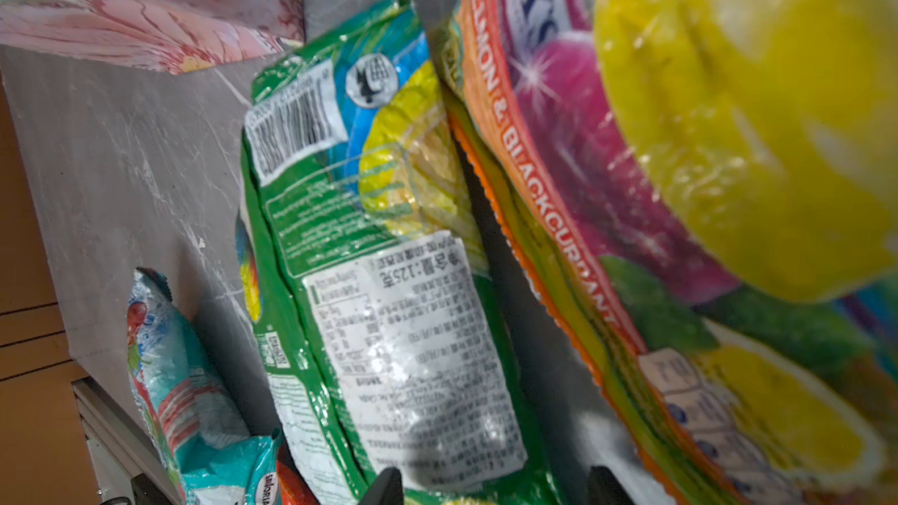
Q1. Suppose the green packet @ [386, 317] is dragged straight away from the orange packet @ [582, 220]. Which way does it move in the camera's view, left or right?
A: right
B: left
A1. B

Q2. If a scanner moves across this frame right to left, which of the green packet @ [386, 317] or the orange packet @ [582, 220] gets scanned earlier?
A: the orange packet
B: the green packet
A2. A

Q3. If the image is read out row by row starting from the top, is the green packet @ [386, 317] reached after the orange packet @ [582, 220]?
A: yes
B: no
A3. A

